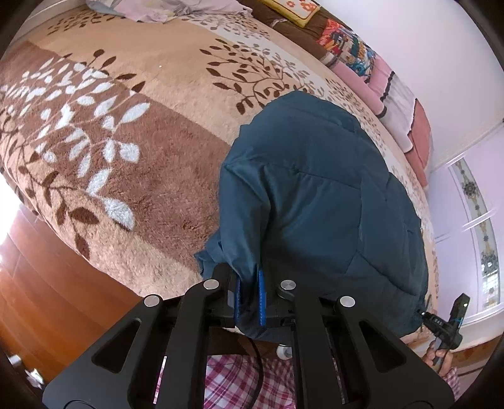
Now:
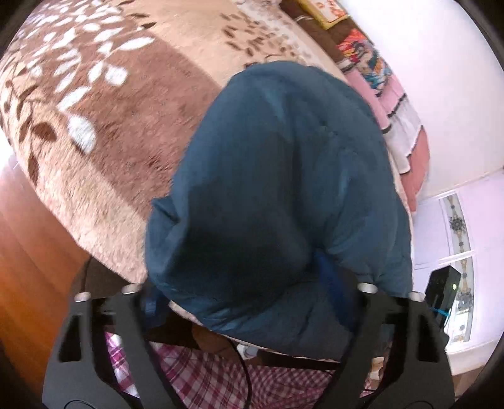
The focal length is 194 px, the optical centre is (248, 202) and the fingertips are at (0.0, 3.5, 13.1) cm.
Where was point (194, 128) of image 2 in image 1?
[211, 187]
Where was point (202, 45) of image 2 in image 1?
[194, 96]
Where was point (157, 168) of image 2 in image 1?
[190, 228]
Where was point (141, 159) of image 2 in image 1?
[176, 223]
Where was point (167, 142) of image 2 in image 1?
[192, 205]
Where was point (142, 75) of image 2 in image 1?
[153, 147]
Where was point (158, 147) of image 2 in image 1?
[186, 210]
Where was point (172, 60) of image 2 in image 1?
[173, 124]
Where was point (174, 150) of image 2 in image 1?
[199, 210]
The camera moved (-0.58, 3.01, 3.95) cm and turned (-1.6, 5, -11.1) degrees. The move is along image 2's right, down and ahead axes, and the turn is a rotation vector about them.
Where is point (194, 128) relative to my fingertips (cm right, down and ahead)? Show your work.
Match in image 1: (211, 187)
Lens distortion: too large to triangulate
Estimated depth ≈ 14.2 cm
Right of the camera ≈ -4.3 cm
Down from the camera ≈ -5.9 cm
Offset = (right, down, depth) − fingertips = (-4.3, -5.9, 14.2) − (0.0, 3.5, 13.1) = (-4.3, -9.4, 1.1) cm
Between the fingers? no
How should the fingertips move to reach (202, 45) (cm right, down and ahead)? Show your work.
Match in image 1: (194, 96)
Lens distortion: too large to triangulate
Estimated depth ≈ 16.6 cm
Right of the camera ≈ -5.4 cm
Down from the camera ≈ -18.5 cm
Offset = (right, down, depth) − fingertips = (-5.4, -18.5, 16.6) − (0.0, 3.5, 13.1) = (-5.4, -22.0, 3.5) cm
Between the fingers? no
